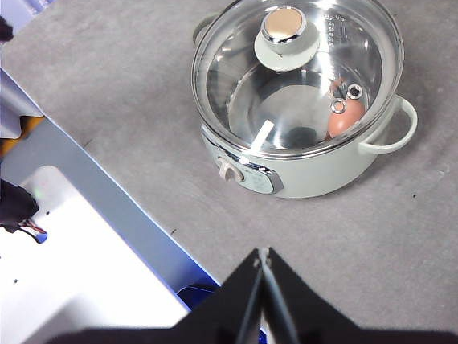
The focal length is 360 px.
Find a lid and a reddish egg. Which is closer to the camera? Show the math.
Lid: at (329, 90), depth ≈ 51.6 cm
Reddish egg: at (340, 122), depth ≈ 43.6 cm
Comparison: 43.6 < 51.6
Closer to the camera: reddish egg
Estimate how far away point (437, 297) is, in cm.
42.7
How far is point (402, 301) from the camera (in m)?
0.432
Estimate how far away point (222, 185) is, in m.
0.527
